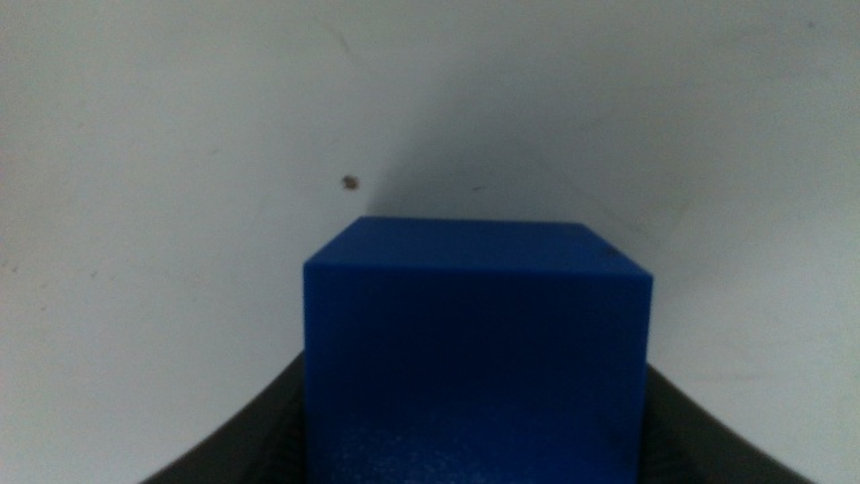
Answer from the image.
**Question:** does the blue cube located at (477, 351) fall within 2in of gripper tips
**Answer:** yes

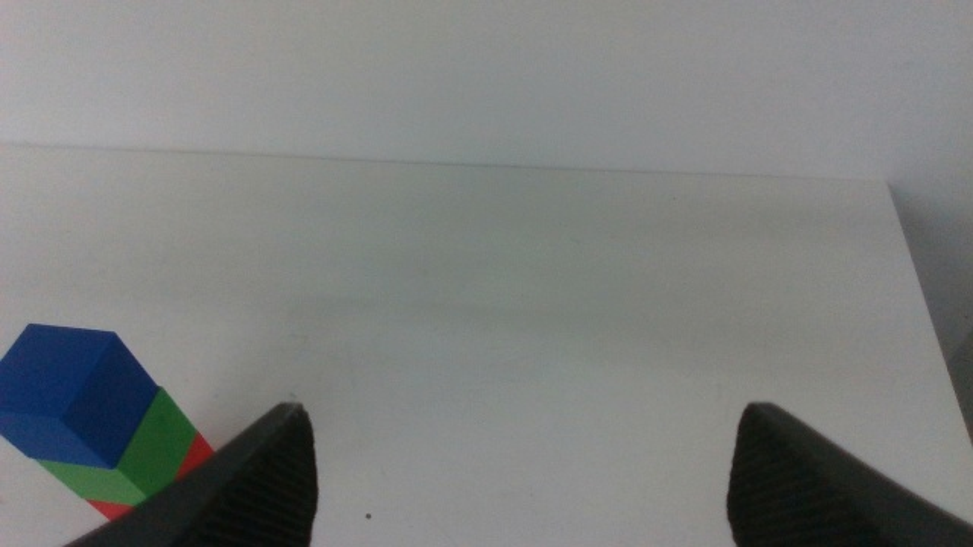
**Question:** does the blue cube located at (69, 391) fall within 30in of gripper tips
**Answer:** yes

